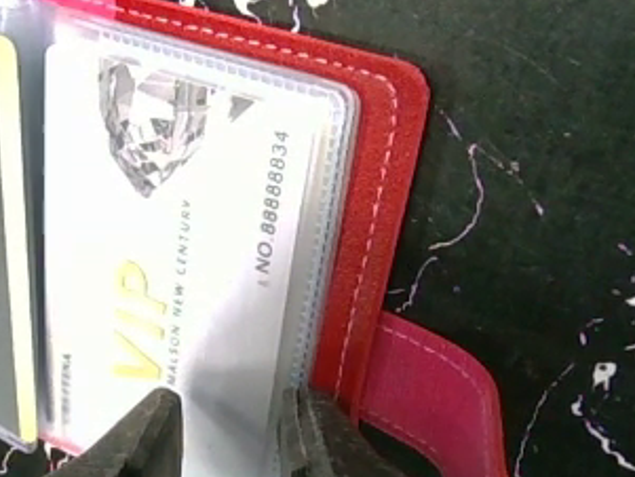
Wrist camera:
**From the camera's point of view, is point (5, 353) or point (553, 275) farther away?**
For point (553, 275) versus point (5, 353), the deeper object is point (5, 353).

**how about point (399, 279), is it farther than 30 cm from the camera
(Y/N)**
N

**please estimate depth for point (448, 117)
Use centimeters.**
Point (448, 117) lies at roughly 12.7 cm from the camera.

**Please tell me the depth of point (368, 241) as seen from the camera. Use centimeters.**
The range from the camera to point (368, 241) is 13.4 cm.

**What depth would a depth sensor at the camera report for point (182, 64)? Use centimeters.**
In this image, the depth of point (182, 64) is roughly 13.7 cm.

